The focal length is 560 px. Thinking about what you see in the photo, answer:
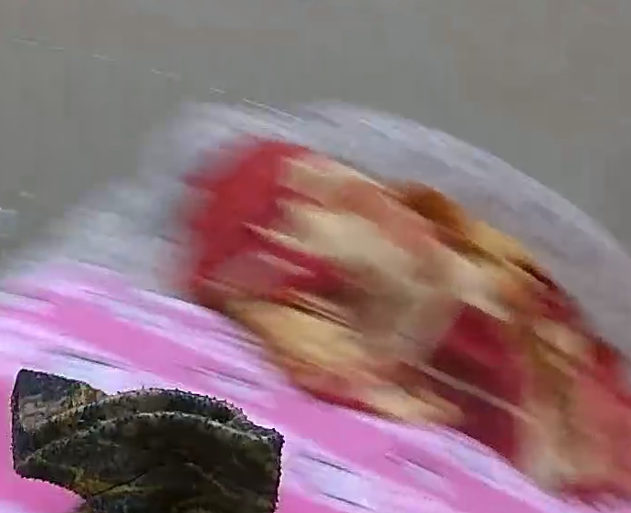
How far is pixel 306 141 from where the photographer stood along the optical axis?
1.025 m

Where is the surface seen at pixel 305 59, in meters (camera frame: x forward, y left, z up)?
(1.208, 0.003, 0.439)

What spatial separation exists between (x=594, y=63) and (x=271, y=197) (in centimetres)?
96.5

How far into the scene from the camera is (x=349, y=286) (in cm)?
70.5

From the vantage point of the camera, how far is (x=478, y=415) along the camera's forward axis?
0.815 meters

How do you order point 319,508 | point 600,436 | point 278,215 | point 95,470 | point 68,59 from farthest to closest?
point 68,59
point 600,436
point 278,215
point 319,508
point 95,470

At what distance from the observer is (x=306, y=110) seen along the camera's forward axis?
115.6 centimetres

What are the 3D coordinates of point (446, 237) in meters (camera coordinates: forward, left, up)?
(0.911, -0.215, 0.038)

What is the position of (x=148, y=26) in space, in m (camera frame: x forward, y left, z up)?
(1.168, 0.338, 0.535)

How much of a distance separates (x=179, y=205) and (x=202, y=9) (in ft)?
1.712

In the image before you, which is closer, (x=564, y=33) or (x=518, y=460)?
(x=518, y=460)

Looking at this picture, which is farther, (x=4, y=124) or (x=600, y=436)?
(x=4, y=124)

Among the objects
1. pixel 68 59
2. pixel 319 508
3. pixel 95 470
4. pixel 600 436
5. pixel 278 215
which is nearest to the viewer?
pixel 95 470

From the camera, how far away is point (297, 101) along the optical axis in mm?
1230

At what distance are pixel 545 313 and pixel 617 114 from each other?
2.183ft

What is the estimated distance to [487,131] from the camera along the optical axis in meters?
1.255

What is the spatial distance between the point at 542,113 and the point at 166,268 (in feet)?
3.107

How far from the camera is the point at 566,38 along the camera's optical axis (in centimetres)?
120.0

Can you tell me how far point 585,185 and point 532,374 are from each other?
2.087ft

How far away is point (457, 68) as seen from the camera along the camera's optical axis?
121.8cm

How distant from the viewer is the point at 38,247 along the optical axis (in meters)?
1.286

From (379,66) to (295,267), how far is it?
70.7 centimetres
